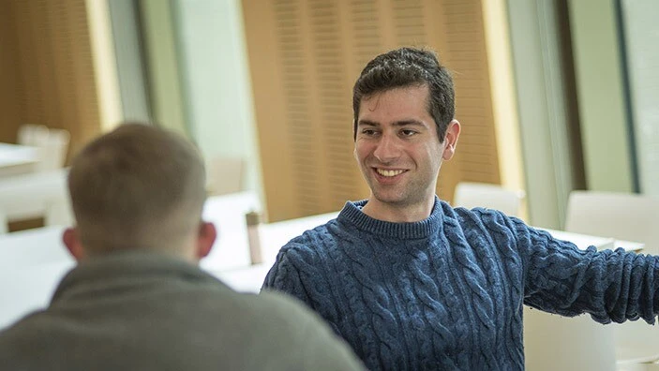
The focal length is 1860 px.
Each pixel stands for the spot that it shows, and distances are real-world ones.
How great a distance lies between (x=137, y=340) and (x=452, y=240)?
2.18 m

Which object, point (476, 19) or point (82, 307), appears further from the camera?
point (476, 19)

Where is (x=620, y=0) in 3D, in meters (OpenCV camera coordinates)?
(1.25, -0.79, 7.96)

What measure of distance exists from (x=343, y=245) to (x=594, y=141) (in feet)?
14.1

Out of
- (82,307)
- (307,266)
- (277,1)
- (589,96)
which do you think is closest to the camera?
(82,307)

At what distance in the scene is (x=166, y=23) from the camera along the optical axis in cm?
1434

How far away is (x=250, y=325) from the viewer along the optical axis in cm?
219

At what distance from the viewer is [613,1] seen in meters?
7.96

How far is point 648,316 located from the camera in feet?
13.5

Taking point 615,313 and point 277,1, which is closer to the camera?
point 615,313

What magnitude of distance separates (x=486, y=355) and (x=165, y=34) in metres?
10.6

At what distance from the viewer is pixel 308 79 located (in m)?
11.2

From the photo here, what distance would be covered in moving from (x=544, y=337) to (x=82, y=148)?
11.6 ft

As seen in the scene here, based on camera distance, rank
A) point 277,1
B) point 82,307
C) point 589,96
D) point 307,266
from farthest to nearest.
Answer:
point 277,1, point 589,96, point 307,266, point 82,307

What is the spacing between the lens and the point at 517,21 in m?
8.59

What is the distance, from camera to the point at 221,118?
535 inches

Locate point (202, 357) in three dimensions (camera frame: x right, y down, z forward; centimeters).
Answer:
(-15, 20, 213)

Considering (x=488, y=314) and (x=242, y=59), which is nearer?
(x=488, y=314)

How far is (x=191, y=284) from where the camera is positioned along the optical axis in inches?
89.1

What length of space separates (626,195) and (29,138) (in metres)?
9.27

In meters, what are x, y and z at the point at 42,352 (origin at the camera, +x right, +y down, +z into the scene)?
(-0.33, 0.19, 2.16)

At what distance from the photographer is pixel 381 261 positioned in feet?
13.5

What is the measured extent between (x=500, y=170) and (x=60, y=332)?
6.75 m
